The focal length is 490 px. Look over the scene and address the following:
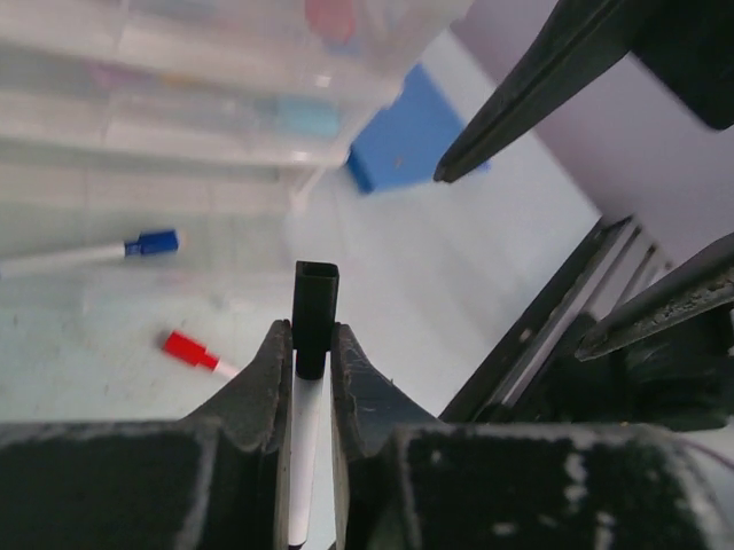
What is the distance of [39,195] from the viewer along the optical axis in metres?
0.289

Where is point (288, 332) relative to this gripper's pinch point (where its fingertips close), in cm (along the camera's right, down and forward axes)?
(-0.6, -0.3, -1.7)

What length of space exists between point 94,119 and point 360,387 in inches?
9.24

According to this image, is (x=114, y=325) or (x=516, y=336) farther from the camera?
(x=516, y=336)

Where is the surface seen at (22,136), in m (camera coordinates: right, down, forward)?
(-0.177, -0.071, 0.236)

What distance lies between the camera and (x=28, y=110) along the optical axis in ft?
0.767

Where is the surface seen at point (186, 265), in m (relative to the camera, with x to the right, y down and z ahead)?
(-0.123, -0.007, 0.325)

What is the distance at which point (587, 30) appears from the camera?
12.2 cm

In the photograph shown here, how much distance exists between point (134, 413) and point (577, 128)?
614 millimetres

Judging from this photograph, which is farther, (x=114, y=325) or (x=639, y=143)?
(x=639, y=143)

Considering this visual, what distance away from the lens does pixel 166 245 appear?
1.001 ft

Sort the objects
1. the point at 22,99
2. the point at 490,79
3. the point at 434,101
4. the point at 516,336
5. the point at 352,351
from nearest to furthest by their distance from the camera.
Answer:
1. the point at 352,351
2. the point at 22,99
3. the point at 516,336
4. the point at 434,101
5. the point at 490,79

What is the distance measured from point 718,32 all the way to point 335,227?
293mm

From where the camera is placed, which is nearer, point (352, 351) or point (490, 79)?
point (352, 351)

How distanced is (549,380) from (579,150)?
0.351m

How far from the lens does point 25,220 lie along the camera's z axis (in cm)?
28.1

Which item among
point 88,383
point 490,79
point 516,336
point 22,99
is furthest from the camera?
point 490,79

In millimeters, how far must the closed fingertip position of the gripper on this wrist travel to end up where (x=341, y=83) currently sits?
175

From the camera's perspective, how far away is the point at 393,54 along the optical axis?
0.937 ft

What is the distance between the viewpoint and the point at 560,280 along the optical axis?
54.5cm

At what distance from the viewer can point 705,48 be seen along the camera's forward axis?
0.481 ft

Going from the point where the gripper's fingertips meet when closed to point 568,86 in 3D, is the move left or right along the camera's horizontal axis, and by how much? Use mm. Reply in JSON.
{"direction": "right", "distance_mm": 71}

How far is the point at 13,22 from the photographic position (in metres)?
0.182

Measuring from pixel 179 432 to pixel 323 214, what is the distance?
379mm

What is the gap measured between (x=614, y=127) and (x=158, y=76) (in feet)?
1.867

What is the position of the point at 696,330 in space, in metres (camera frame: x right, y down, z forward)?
(0.223, 0.038, 0.354)

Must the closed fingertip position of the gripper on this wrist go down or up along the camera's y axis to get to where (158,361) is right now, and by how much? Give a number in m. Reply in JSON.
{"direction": "down", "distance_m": 0.035}
